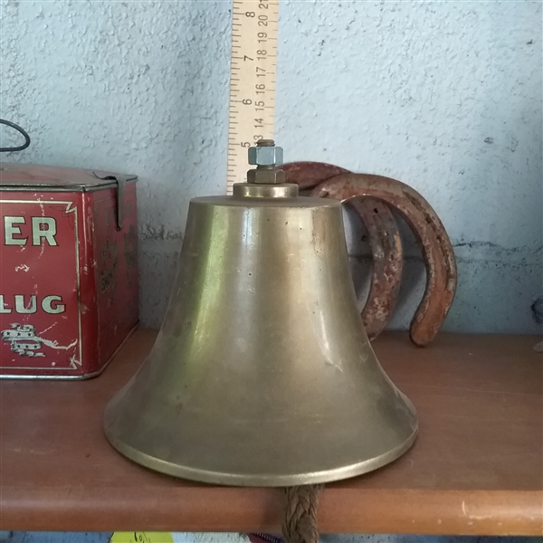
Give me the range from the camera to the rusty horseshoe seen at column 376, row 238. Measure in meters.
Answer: ~0.531 m
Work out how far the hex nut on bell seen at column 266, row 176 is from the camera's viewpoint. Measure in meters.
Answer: ~0.393 m
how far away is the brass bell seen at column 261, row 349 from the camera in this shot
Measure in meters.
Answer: ~0.374 m
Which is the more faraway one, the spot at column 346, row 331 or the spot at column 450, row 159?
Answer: The spot at column 450, row 159
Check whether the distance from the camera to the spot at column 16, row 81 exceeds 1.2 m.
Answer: No
